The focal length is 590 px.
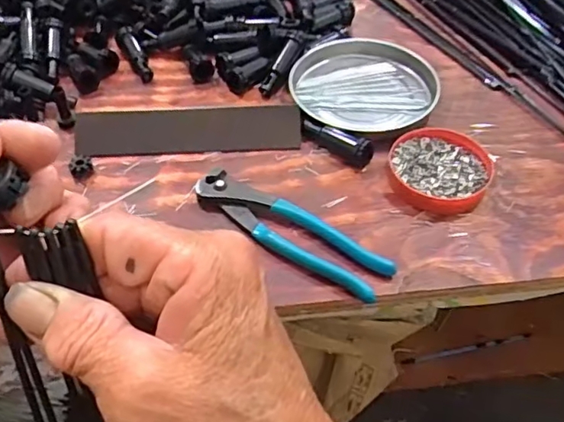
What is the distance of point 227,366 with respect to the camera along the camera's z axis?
0.578ft

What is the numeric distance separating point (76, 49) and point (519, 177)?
1.417 feet

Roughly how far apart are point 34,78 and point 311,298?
1.128 ft

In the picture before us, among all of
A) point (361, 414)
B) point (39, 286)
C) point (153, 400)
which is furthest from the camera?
point (361, 414)

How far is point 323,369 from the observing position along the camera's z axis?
970 millimetres

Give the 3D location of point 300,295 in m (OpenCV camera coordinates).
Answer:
(0.013, 0.060, 0.416)

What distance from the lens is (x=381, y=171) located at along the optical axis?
49.4cm

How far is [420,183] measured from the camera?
0.470 m

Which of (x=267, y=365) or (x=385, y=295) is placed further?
(x=385, y=295)

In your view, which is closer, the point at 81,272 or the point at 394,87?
the point at 81,272

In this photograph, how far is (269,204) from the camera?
45.4 cm

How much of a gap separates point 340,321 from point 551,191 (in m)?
0.397

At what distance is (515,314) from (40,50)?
1039mm

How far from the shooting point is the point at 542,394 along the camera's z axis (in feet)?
3.351

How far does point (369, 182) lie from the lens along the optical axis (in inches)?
19.12

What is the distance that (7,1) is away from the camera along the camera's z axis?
1.864 feet

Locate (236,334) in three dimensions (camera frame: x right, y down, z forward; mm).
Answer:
(-14, 38, 179)

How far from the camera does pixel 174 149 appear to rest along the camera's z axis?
50.7cm

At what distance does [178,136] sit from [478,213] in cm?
25.7

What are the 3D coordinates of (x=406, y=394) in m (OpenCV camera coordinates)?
(0.234, 0.346, 1.114)

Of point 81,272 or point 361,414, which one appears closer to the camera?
point 81,272

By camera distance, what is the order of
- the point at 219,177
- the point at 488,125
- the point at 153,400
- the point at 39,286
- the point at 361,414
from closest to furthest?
the point at 153,400
the point at 39,286
the point at 219,177
the point at 488,125
the point at 361,414

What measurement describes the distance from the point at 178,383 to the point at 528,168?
0.408 m
